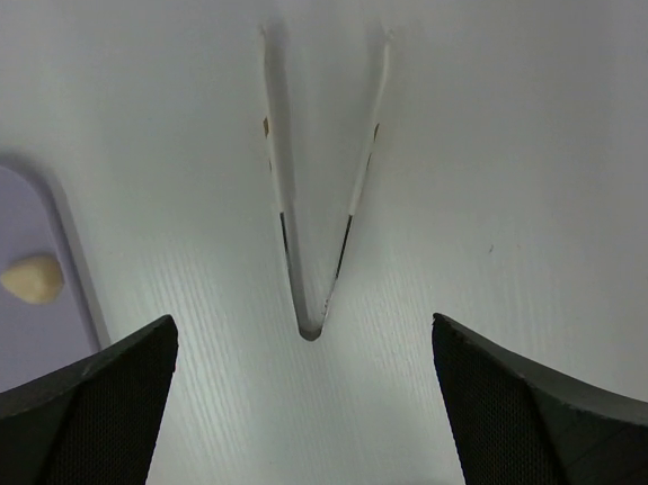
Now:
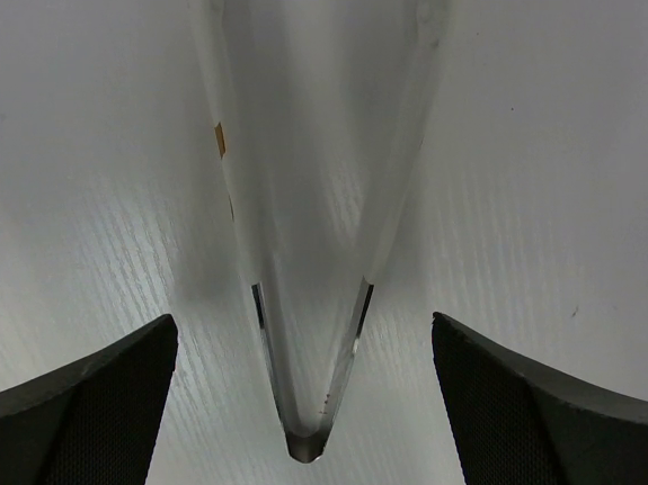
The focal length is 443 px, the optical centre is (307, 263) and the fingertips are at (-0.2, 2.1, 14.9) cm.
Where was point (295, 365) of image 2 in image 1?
[306, 279]
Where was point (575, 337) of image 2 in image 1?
[493, 267]
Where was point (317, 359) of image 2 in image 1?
[320, 275]
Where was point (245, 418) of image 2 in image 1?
[273, 311]
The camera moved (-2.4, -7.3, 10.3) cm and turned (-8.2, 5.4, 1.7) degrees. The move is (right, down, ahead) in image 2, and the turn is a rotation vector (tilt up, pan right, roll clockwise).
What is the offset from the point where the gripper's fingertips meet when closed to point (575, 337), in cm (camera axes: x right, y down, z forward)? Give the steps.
In image 1: (493, 267)
Lens distortion: small
Without the rotation = (493, 267) rotated by (8.2, -5.4, -1.7) degrees = (446, 199)
Parallax in y = 199 − 337 = -138 px
Pixels from centre = 199 − 263 = -64 px
Depth = (focal length × move down − pixels from centre × move ahead) / parallax = (443 × (-7.3) − (-64) × 10.3) / (-138) = (-3233.9 − (-659.2)) / (-138) = -2574.7 / (-138) = 18.7 cm
Right of the camera = (x − centre x) × depth / focal length = (575 − 307) × 18.7 / 443 = 11.3 cm
Down from the camera = (y − centre y) × depth / focal length = (337 − 263) × 18.7 / 443 = 3.1 cm
From the fingertips = (right, down, depth) − fingertips = (11.3, 3.1, 18.7) − (-0.2, 2.1, 14.9) = (11.5, 1.0, 3.8) cm
Would the fingertips close on that exact spot? no
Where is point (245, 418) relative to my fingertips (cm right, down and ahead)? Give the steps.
In image 1: (273, 311)
Lens distortion: small
Without the rotation = (273, 311) rotated by (8.2, -5.4, -1.7) degrees = (231, 249)
Parallax in y = 249 − 418 = -169 px
Pixels from centre = 249 − 263 = -14 px
Depth = (focal length × move down − pixels from centre × move ahead) / parallax = (443 × (-7.3) − (-14) × 10.3) / (-169) = (-3233.9 − (-144.2)) / (-169) = -3089.7 / (-169) = 18.3 cm
Right of the camera = (x − centre x) × depth / focal length = (245 − 307) × 18.3 / 443 = -2.6 cm
Down from the camera = (y − centre y) × depth / focal length = (418 − 263) × 18.3 / 443 = 6.4 cm
From the fingertips = (right, down, depth) − fingertips = (-2.6, 6.4, 18.3) − (-0.2, 2.1, 14.9) = (-2.4, 4.3, 3.4) cm
Would the fingertips close on that exact spot? no
